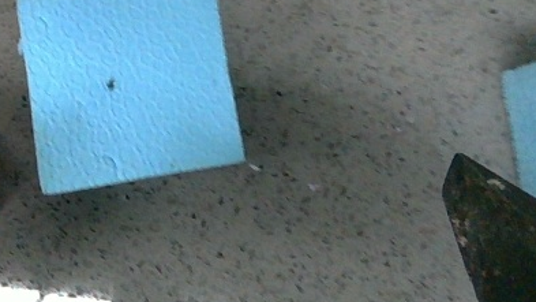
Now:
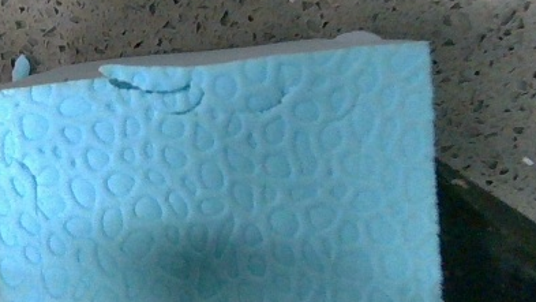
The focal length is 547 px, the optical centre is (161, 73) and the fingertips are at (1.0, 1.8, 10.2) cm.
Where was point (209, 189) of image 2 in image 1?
[123, 25]
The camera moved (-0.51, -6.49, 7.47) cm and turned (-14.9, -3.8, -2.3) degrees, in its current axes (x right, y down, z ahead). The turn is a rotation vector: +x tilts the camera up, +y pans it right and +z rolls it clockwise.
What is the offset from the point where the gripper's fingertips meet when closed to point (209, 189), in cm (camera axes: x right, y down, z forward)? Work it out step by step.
Match in image 1: (123, 25)
Lens distortion: small
With the camera's turn undone = (123, 25) rotated by (14.9, 3.8, 2.3) degrees = (163, -126)
Parallax in y = -126 - 189 = -315 px
Pixels from centre = -126 - 73 = -199 px
Depth = (focal length * move down - pixels from centre * move ahead) / parallax = (547 * (-6.49) - (-199) * 7.47) / (-315) = (-3550.03 - (-1486.53)) / (-315) = -2063.5 / (-315) = 6.6 cm
Right of the camera = (x - centre x) * depth / focal length = (209 - 161) * 6.6 / 547 = 0.6 cm
Down from the camera = (y - centre y) * depth / focal length = (189 - 73) * 6.6 / 547 = 1.4 cm
From the fingertips = (right, down, depth) - fingertips = (0.6, 1.4, 6.6) - (1.0, 1.8, 10.2) = (-0.4, -0.4, -3.6) cm
Between the fingers? no
